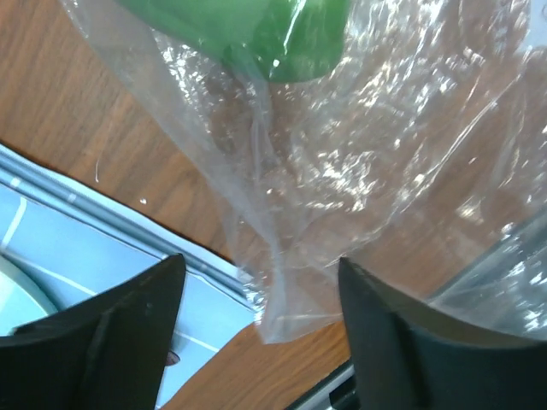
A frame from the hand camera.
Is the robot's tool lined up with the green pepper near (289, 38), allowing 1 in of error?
no
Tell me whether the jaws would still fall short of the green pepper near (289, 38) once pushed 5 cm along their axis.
yes
